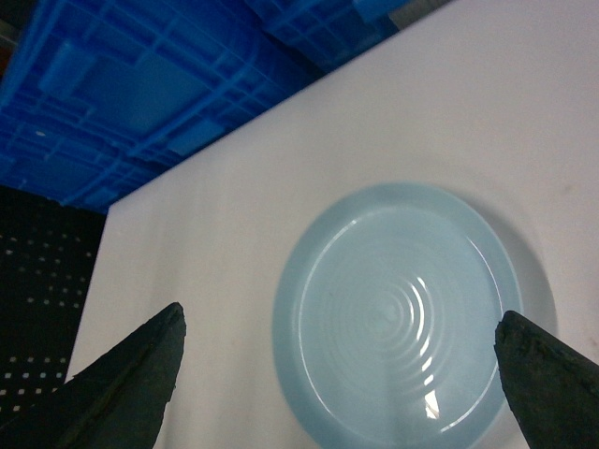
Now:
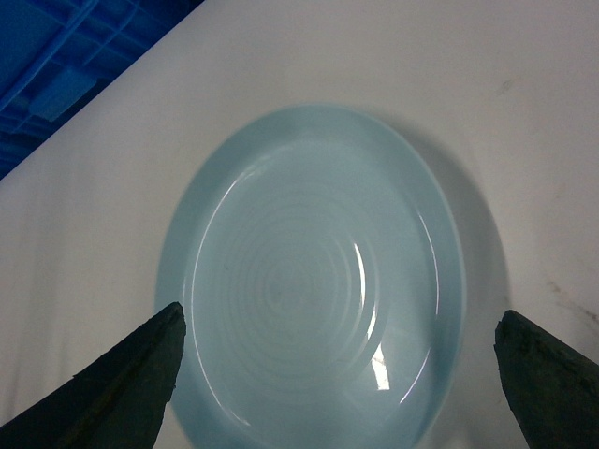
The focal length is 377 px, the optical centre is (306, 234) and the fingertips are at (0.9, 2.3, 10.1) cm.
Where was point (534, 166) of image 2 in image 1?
[585, 251]
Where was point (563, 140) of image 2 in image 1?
out of view
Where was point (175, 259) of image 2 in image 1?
[290, 281]
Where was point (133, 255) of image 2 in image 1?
[249, 272]
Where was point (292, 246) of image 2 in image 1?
[385, 284]
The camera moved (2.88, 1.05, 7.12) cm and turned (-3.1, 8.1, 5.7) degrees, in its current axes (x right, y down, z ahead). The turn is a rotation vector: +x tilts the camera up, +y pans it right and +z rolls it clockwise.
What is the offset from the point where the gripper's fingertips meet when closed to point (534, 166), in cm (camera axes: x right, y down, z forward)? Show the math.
Match in image 1: (585, 251)
Lens distortion: small
With the camera's turn undone = (585, 251) rotated by (3.1, -8.1, -5.7) degrees = (509, 207)
Shift in y = 207 - 166 = 41 px
Pixels from centre = 207 - 234 = -27 px
Depth = (focal length * move down - pixels from centre * move ahead) / shift = (377 * 1.05 - (-27) * 7.12) / 41 = (395.85 - (-192.24)) / 41 = 588.09 / 41 = 14.3 cm
Right of the camera = (x - centre x) * depth / focal length = (534 - 306) * 14.3 / 377 = 8.6 cm
Down from the camera = (y - centre y) * depth / focal length = (166 - 234) * 14.3 / 377 = -2.6 cm
From the fingertips = (right, down, depth) - fingertips = (8.6, -2.6, 14.3) - (0.9, 2.3, 10.1) = (7.7, -4.9, 4.2) cm
Between the fingers? no
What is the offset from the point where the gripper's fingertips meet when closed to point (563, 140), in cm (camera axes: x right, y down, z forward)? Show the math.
Match in image 1: out of view, so can't triangulate
Depth by eye ~ 13.7 cm
Right of the camera = (x - centre x) * depth / focal length = (563 - 306) * 13.7 / 377 = 9.3 cm
Down from the camera = (y - centre y) * depth / focal length = (140 - 234) * 13.7 / 377 = -3.4 cm
From the fingertips = (right, down, depth) - fingertips = (9.3, -3.4, 13.7) - (0.9, 2.3, 10.1) = (8.4, -5.7, 3.6) cm
Between the fingers? no
